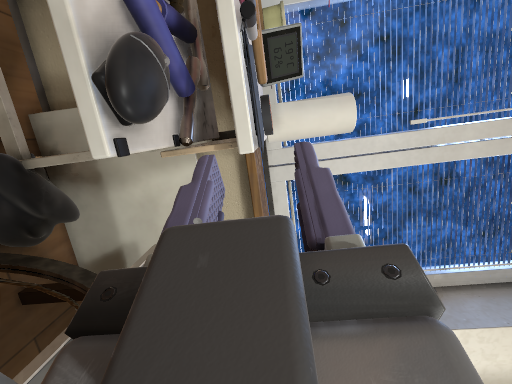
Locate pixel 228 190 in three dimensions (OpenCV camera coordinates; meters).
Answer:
(-0.099, -0.005, 0.905)

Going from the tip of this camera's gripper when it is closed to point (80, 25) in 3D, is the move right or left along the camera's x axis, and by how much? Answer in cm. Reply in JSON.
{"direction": "left", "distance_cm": 12.2}

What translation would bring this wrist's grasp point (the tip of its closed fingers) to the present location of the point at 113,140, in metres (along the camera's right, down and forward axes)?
(-0.111, -0.025, 0.036)

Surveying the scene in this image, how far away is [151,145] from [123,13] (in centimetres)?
12.0

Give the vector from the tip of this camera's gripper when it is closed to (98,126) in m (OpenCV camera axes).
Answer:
(-0.116, -0.033, 0.026)

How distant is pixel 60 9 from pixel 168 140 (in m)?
0.144

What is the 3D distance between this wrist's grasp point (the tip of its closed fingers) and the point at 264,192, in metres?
0.869

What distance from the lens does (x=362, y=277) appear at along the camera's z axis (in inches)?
2.55

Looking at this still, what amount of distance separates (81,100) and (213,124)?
34.5cm

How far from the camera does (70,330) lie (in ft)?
0.217

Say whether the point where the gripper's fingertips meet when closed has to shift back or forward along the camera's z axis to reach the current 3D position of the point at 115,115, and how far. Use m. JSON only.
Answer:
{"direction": "forward", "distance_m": 0.039}

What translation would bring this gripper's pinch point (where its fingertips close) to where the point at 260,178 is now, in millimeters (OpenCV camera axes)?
(16, -34, 752)

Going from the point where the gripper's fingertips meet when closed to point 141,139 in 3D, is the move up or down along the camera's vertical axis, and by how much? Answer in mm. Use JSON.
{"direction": "up", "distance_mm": 34}

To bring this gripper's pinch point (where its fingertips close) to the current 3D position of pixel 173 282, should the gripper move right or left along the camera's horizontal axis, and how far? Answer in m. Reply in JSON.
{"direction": "left", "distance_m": 0.016}

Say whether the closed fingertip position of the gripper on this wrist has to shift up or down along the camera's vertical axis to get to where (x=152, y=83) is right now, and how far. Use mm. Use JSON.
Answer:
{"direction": "up", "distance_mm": 70}

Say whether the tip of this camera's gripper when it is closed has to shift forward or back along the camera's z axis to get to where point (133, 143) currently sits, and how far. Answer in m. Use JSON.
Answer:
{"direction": "forward", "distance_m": 0.064}

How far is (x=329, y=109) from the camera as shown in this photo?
61.1cm

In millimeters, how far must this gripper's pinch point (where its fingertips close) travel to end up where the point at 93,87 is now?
133

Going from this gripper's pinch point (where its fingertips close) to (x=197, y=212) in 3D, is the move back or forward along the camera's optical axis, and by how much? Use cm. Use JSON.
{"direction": "back", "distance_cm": 4.6}

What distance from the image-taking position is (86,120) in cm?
18.3
